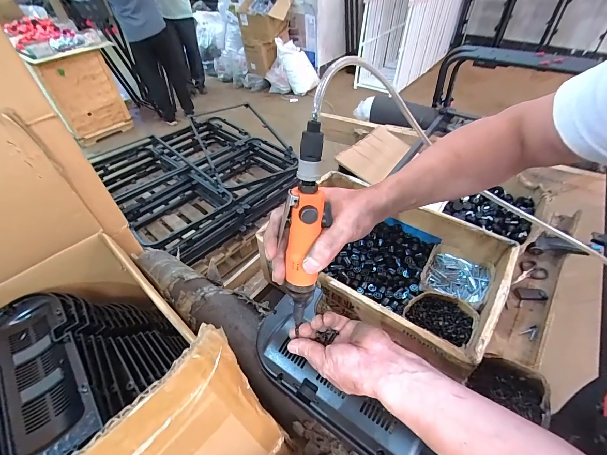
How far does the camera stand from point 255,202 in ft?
5.396

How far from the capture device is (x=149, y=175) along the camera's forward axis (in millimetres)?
2152

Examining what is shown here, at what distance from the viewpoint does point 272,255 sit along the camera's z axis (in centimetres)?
33.8

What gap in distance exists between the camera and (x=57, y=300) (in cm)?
54.7

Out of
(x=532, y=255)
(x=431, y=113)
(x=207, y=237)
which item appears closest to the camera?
(x=532, y=255)

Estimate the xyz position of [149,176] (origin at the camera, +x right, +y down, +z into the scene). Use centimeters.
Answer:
(-110.3, -36.8, 214.9)

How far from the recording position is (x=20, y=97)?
0.448m

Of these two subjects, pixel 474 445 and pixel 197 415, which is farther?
pixel 474 445

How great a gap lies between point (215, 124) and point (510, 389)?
7.572 feet

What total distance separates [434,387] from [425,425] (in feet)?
0.126

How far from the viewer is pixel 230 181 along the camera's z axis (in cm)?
200.3

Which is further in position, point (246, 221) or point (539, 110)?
point (246, 221)

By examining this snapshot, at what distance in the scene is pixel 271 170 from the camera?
2.089 meters

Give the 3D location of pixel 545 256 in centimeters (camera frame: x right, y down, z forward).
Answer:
(71.9, 8.7, 89.4)

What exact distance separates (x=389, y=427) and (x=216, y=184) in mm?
1451

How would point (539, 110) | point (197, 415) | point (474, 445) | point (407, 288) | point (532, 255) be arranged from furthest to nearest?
point (532, 255), point (407, 288), point (539, 110), point (474, 445), point (197, 415)

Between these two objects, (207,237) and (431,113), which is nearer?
(431,113)

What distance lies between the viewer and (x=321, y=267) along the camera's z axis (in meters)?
0.333

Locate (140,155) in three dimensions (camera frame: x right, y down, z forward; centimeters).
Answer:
(-112.8, -49.5, 208.0)

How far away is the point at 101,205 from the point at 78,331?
0.804ft

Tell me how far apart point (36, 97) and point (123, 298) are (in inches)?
17.40

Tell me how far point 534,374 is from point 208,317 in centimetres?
64.7

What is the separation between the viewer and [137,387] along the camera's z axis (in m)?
0.477
